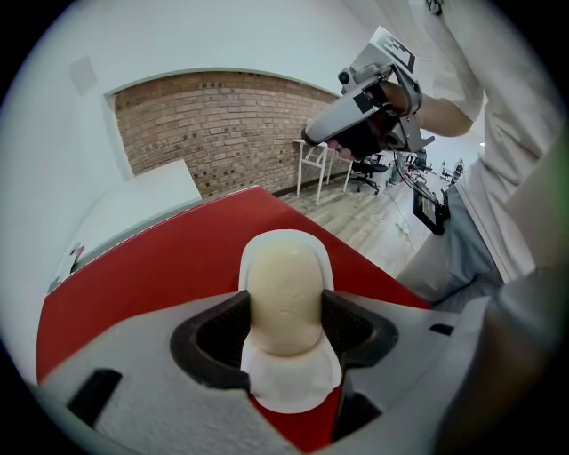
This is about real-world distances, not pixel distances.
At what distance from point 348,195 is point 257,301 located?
96.05 inches

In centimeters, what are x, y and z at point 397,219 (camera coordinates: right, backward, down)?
(175.8, -172.0, -11.7)

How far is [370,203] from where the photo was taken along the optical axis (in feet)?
6.604

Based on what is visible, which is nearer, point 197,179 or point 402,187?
point 197,179

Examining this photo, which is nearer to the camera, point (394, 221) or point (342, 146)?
point (342, 146)

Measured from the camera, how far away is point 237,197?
0.341 meters

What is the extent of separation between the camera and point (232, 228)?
0.255 metres

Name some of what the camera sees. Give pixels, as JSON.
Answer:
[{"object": "soap dish", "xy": [290, 389]}]

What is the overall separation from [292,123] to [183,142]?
1.301m

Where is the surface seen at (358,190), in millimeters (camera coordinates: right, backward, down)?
(1413, -2321, -704)

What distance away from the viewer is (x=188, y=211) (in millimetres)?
294

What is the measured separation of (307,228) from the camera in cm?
25.7

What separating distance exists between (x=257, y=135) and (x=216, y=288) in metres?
1.624

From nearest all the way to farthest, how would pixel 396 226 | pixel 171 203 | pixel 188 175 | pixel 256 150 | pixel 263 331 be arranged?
1. pixel 263 331
2. pixel 171 203
3. pixel 188 175
4. pixel 256 150
5. pixel 396 226

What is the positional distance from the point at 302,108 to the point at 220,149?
124.1 cm

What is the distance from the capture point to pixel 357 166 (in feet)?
7.507

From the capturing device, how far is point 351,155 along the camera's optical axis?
163 millimetres

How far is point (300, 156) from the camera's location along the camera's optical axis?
1.745 meters
